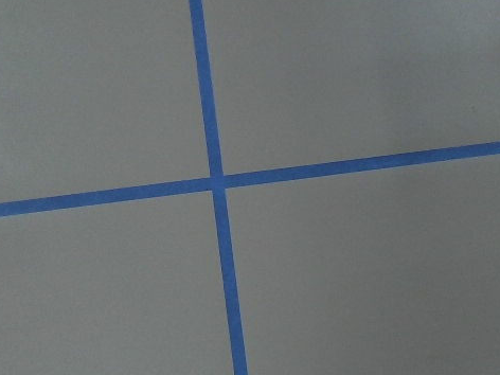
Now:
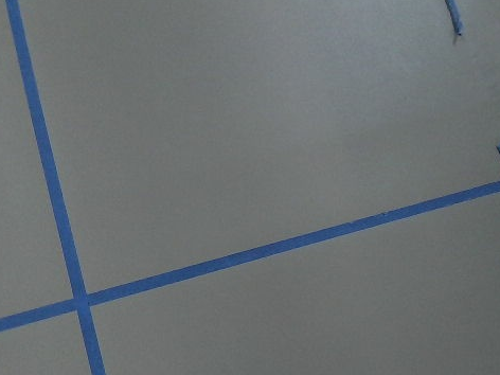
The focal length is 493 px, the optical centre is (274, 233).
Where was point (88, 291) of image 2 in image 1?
[225, 173]
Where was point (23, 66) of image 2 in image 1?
out of view
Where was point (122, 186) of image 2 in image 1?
[271, 66]
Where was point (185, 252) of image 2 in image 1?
[329, 146]
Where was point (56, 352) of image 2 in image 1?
[187, 228]
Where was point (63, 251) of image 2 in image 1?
[204, 127]
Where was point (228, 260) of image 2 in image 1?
[373, 161]
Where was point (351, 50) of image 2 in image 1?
out of view
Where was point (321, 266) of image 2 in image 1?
[473, 183]
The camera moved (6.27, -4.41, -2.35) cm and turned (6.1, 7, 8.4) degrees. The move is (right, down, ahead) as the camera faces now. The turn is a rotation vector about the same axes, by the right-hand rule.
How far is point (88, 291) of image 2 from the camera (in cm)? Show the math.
Match in image 1: (225, 173)
Lens distortion: small
With the camera's turn undone = (225, 173) rotated by (-6.1, -7, -8.4) degrees = (159, 237)
Parallax in x = 159 − 88 = 71 px
Pixels from centre = 159 − 274 = -115 px
Depth = (focal length × move right − pixels from centre × move ahead) / parallax = (493 × 6.27 − (-115) × (-2.35)) / 71 = (3091.11 − 270.25) / 71 = 2820.86 / 71 = 39.7 cm
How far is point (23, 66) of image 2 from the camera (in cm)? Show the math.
Match in image 1: out of view, so can't triangulate
Estimated depth ≈ 41.9 cm
